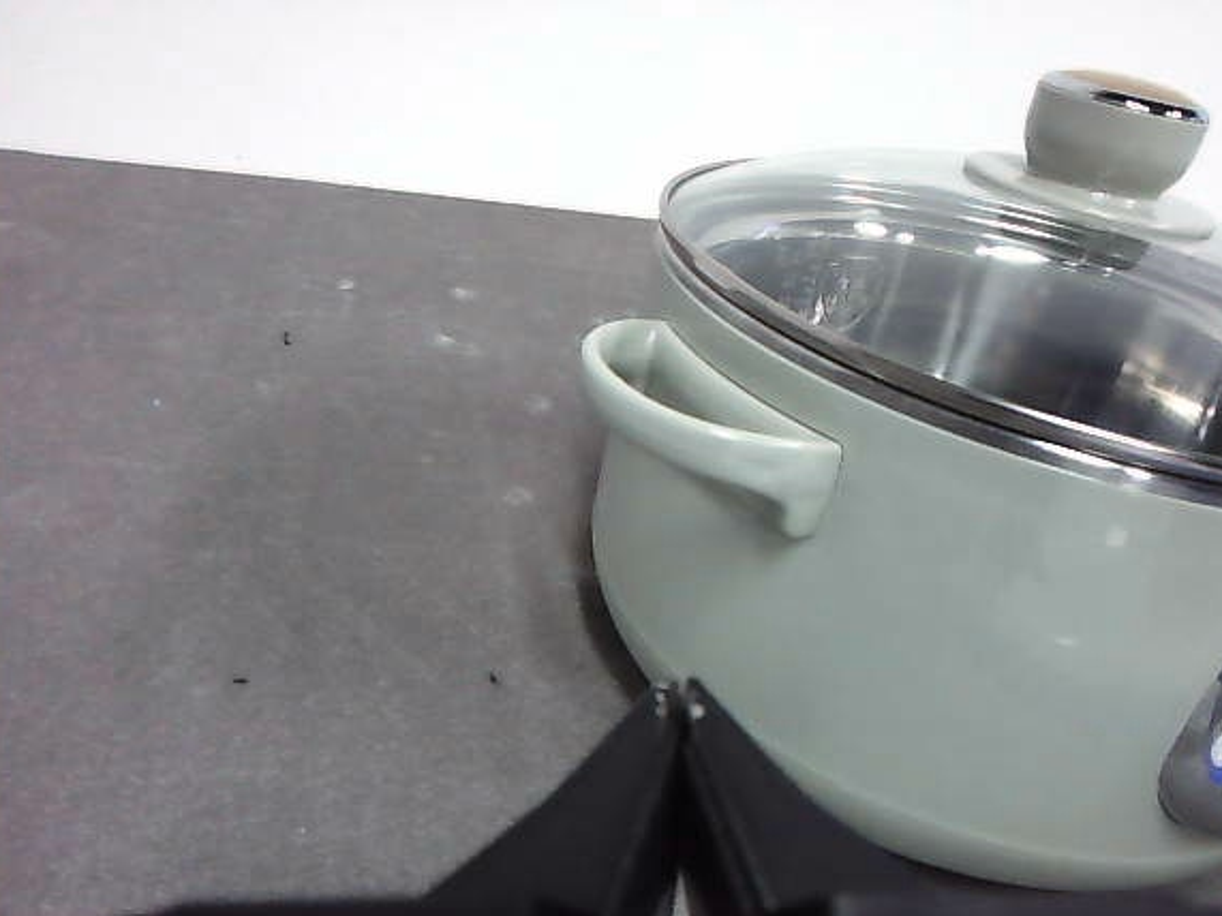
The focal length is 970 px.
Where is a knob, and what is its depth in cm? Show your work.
Position in the image: (1105, 133)
Opposite edges: (1031, 114), (1193, 154)
Size in pixels = √((1193 − 1031)² + (154 − 114)²) = 167 px
Real size ≈ 4.4 cm
Distance = focal length × real size / size in pixels = 970 × 4.4 / 167 = 25.6 cm
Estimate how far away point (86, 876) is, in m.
0.228
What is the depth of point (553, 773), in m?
0.280
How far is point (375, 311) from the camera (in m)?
0.526
